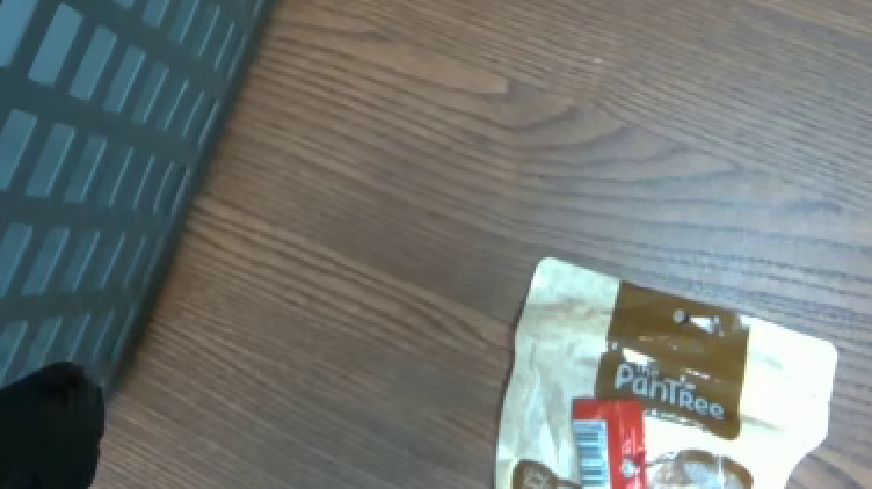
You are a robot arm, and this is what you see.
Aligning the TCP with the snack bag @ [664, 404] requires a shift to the right.
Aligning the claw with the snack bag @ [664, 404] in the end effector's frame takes 8.5 cm right and 19.7 cm down.
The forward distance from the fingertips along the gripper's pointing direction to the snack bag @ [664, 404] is 19.4 cm.
